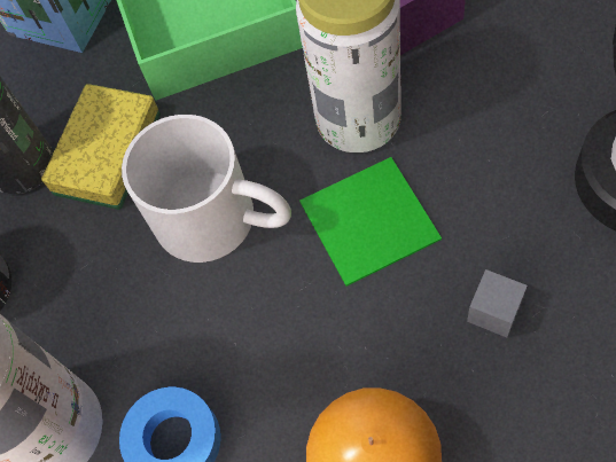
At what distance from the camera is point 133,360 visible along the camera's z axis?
59.8cm

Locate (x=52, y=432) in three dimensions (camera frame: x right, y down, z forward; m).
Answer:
(-0.150, 0.119, 0.510)

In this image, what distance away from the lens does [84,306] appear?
0.620 metres

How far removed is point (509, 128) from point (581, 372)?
191 mm

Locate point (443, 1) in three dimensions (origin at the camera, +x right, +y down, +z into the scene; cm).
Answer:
(10.4, -17.6, 66.0)

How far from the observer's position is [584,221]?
1.994ft

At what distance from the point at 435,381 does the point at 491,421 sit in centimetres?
4.4

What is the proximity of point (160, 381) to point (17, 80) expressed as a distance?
0.293m

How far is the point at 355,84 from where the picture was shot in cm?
56.6

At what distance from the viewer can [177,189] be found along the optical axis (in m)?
0.649

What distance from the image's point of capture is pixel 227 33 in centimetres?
65.4

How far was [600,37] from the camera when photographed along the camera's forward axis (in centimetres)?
67.4

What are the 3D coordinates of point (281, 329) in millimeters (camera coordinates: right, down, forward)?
(-18, 68, 597)

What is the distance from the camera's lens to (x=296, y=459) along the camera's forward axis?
557 mm

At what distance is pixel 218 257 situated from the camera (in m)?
0.624
